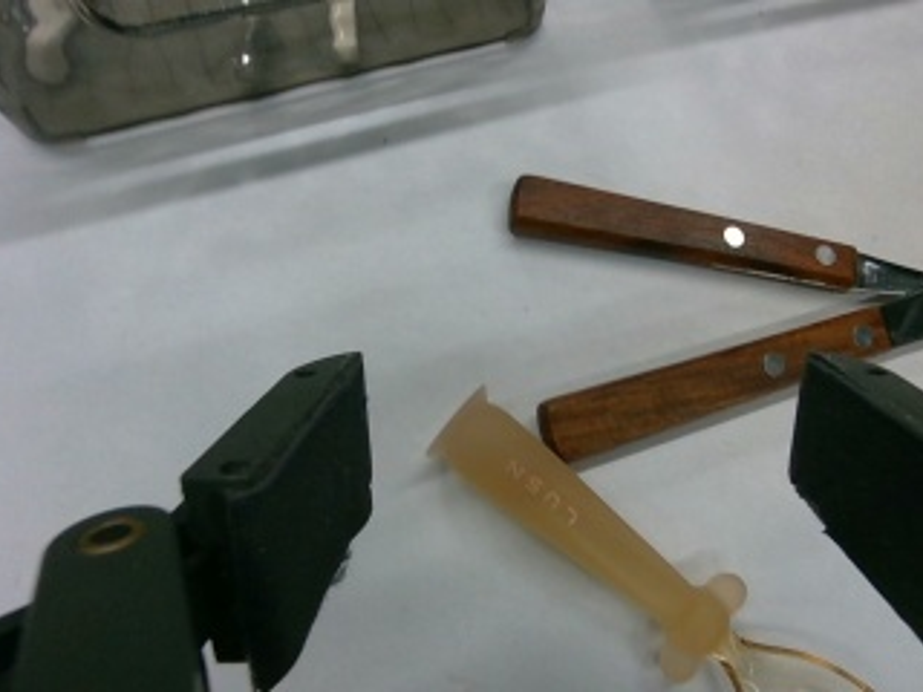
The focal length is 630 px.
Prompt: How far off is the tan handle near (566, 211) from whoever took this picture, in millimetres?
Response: That's 168 millimetres.

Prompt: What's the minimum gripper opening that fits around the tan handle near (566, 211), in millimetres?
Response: 14 millimetres, roughly.

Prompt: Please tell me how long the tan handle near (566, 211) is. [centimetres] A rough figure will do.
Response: It measures roughly 10 centimetres.

